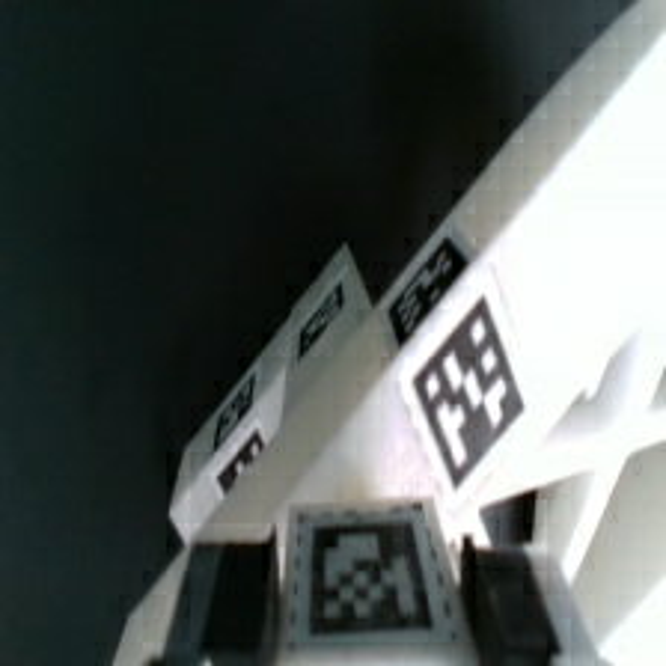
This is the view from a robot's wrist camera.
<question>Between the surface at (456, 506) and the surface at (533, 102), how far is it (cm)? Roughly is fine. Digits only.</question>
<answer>13</answer>
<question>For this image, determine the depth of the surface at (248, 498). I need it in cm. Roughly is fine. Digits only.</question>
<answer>12</answer>
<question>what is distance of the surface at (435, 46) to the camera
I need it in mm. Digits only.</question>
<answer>194</answer>
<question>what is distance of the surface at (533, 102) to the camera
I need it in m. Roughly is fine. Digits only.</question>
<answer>0.20</answer>
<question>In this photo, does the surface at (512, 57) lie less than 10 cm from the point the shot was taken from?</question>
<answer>No.</answer>
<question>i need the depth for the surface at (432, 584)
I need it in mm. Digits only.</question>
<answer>77</answer>
